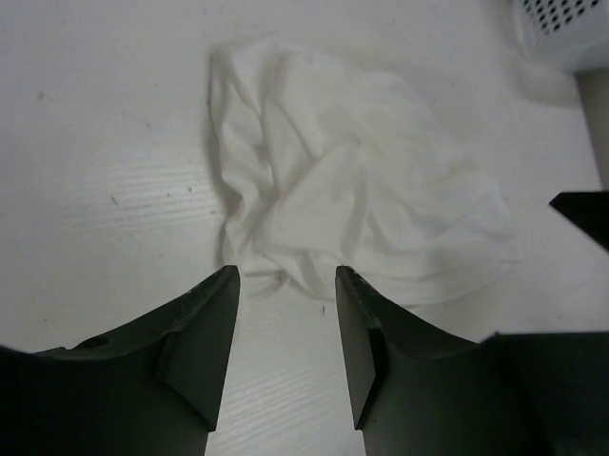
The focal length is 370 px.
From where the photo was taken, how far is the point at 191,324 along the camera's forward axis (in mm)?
90

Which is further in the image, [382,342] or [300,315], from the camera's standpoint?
[300,315]

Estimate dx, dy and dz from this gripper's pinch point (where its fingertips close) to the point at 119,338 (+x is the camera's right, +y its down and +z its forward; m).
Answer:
(-0.033, 0.006, -0.072)

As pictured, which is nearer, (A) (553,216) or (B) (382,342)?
(B) (382,342)

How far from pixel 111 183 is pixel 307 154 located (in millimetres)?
138

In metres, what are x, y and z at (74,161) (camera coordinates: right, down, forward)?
(-0.120, -0.039, 0.199)

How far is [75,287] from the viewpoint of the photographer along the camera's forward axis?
7.52 inches

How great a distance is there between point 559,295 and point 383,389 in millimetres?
499

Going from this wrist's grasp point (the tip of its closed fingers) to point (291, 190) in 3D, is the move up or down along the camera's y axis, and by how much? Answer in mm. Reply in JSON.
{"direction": "up", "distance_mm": 47}

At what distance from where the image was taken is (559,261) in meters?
0.468

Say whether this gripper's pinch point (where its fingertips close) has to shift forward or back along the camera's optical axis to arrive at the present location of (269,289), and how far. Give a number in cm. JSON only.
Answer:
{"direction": "forward", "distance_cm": 10.0}

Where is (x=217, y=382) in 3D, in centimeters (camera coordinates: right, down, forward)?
(-2.5, 4.7, 11.7)

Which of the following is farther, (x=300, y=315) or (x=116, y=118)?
(x=300, y=315)

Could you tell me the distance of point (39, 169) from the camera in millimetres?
190

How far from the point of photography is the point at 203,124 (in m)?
0.240

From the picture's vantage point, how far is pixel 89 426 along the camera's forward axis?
2.09 inches

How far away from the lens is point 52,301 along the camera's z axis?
18.5 centimetres

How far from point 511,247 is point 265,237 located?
12.38 inches

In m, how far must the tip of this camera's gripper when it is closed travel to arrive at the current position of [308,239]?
0.116

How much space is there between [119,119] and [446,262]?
0.296m

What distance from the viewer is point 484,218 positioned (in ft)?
1.289

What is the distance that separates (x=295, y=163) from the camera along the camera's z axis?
0.274 meters

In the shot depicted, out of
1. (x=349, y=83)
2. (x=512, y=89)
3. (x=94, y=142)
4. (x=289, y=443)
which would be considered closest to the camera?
(x=94, y=142)

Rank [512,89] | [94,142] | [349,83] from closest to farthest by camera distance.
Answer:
[94,142] < [349,83] < [512,89]

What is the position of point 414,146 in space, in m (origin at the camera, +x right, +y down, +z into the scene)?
(0.110, -0.082, 0.348)

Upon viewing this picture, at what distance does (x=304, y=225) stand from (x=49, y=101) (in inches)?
6.49

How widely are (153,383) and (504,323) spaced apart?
0.407 metres
